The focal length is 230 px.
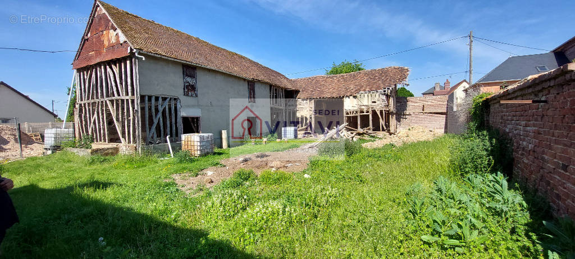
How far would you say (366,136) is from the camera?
55.0 feet

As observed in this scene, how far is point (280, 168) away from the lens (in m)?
7.69

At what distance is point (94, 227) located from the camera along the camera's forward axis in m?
3.71

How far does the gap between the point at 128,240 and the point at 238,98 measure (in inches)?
504

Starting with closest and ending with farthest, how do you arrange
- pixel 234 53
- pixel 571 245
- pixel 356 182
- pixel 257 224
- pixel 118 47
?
pixel 571 245
pixel 257 224
pixel 356 182
pixel 118 47
pixel 234 53

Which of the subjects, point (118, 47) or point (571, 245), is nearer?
point (571, 245)

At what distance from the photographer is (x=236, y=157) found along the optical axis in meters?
10.1

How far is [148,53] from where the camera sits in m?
10.1

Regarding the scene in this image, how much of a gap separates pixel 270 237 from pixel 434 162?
523 centimetres

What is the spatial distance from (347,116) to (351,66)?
836 inches

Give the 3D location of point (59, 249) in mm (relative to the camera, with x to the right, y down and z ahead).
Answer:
(-3092, 1616, 3117)

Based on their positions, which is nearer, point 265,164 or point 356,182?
point 356,182

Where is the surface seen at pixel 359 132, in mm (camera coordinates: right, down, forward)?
(5178, 181, 16516)

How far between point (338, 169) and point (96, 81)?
12955 mm

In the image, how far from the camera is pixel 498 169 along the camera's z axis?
4922 mm

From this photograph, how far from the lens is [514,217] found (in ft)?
10.2

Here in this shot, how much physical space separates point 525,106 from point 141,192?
813 cm

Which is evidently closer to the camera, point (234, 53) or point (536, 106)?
point (536, 106)

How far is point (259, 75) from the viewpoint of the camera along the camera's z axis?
18531 millimetres

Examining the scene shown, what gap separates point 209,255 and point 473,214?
3.65 metres

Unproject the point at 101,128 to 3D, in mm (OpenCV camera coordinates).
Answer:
(-9342, -42, 11586)

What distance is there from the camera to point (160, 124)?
36.3ft

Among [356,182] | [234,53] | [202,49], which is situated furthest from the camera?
[234,53]
